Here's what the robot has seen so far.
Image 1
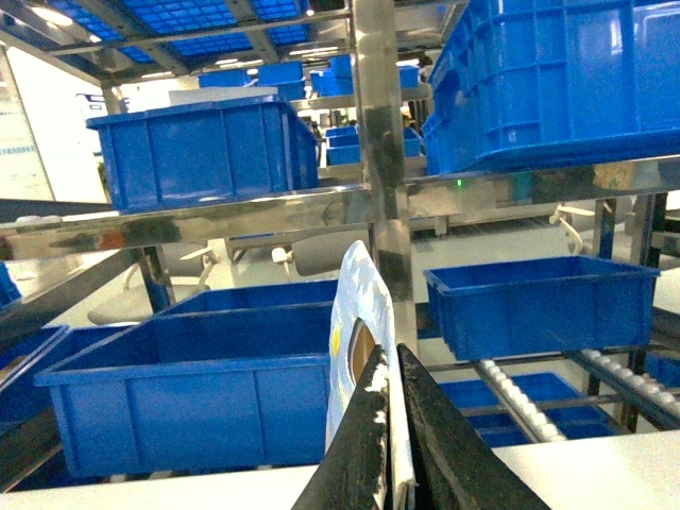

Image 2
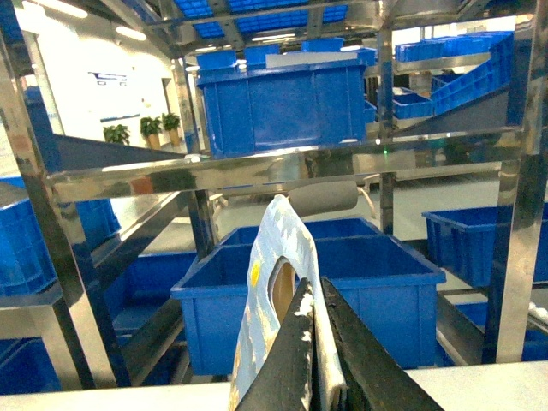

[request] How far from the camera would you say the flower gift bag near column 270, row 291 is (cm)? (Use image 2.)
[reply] Estimated at 14.2 cm.
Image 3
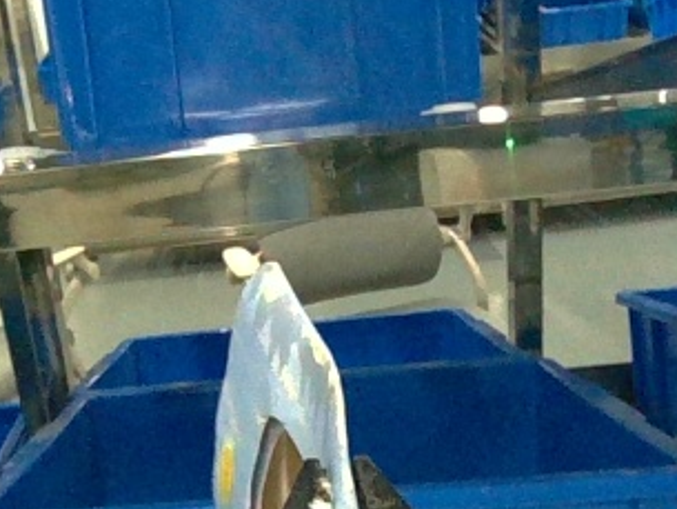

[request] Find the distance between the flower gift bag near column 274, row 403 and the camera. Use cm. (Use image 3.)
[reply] That's 13.9 cm.
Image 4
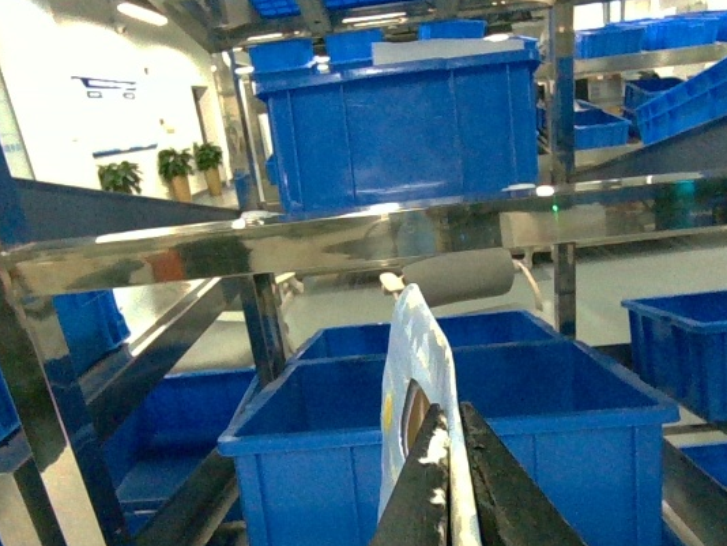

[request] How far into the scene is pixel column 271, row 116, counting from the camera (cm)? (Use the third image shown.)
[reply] Maybe 69.4 cm.
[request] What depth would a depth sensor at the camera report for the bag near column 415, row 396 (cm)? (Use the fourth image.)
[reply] 13.9 cm, roughly.
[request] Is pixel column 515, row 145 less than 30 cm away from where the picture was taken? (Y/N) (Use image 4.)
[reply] N.
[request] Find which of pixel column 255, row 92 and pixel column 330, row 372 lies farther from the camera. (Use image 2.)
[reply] Pixel column 255, row 92 is farther.
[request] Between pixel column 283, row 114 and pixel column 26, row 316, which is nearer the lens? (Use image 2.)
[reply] Pixel column 26, row 316 is nearer.
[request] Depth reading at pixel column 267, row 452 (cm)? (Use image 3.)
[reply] Around 14.2 cm.
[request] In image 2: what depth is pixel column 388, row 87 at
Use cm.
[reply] Approximately 105.5 cm.
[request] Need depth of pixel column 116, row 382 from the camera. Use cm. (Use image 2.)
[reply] Approximately 57.1 cm.
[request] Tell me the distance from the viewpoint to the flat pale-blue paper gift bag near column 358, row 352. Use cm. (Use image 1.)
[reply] Close to 14.7 cm.
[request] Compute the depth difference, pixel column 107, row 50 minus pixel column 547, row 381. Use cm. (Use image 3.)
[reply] Around -16.1 cm, I think.
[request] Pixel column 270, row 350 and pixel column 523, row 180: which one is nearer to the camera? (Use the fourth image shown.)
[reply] Pixel column 523, row 180 sits closer.
